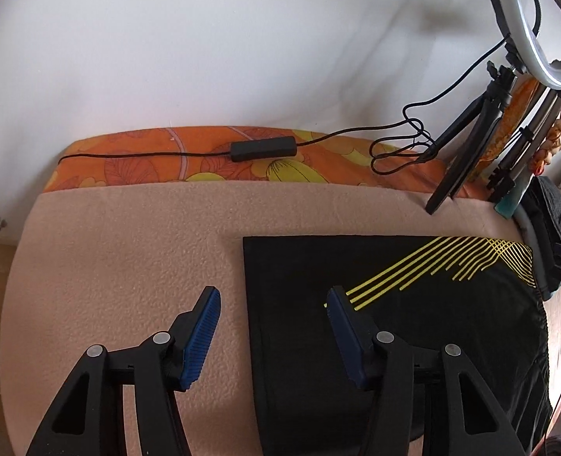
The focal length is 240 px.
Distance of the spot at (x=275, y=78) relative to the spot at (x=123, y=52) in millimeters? Approx. 166 mm.
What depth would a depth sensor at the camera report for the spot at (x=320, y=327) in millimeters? Approx. 153 mm.
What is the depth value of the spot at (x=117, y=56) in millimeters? Approx. 154 mm.
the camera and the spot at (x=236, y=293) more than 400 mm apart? No.
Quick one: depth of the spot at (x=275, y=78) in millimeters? Approx. 216 mm.
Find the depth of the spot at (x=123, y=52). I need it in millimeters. Approx. 154 mm.
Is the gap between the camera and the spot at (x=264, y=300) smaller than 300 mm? Yes.
